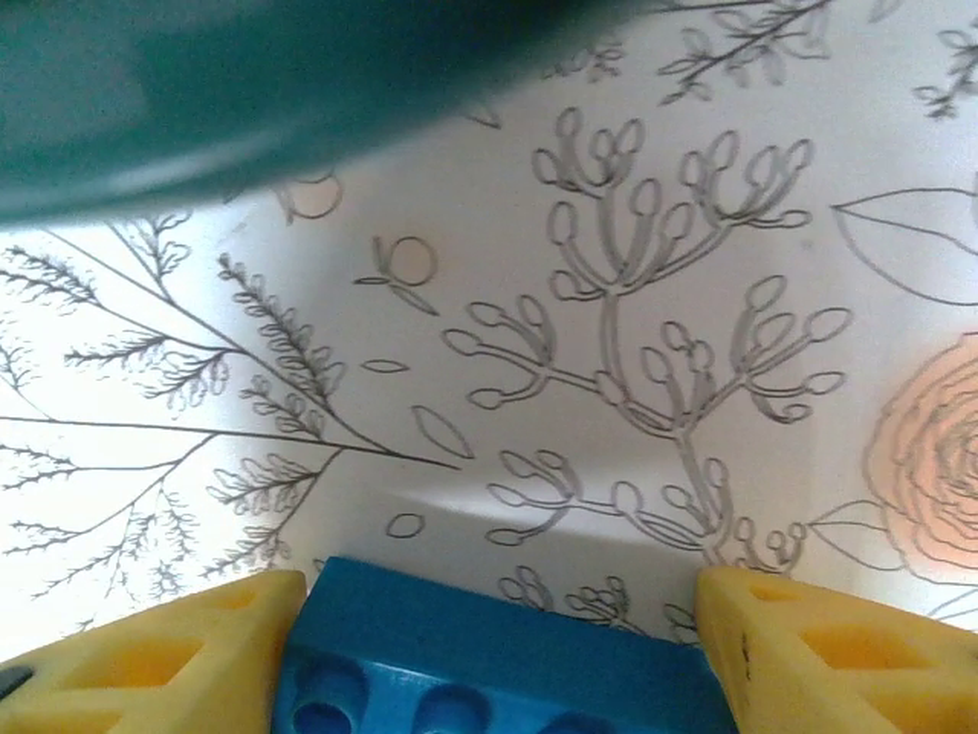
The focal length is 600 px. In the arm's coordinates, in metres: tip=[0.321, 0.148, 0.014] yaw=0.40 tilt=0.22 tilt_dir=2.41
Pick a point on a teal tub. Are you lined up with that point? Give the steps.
Teal tub: at (229, 94)
Spot straight below the gripper: (501, 594)
Gap right in the picture ~ -0.034 m
Gap up in the picture ~ 0.074 m
Picture right, in the arm's axes = (cos(yaw), sin(yaw)) = (cos(0.40), sin(0.40)) = (0.921, 0.389)
Picture up, in the arm's axes = (-sin(yaw), cos(yaw)) = (-0.389, 0.921)
Move = gap right * picture right + gap up * picture up = -0.034 * (0.921, 0.389) + 0.074 * (-0.389, 0.921) = (-0.060, 0.055) m
Target = tip + move = (0.321, 0.148) + (-0.060, 0.055) = (0.261, 0.203) m
Distance to move = sqrt((-0.060)**2 + 0.055**2) = 0.081 m
Lined up (within 0.02 m)? 0.081 >= 0.02, so no
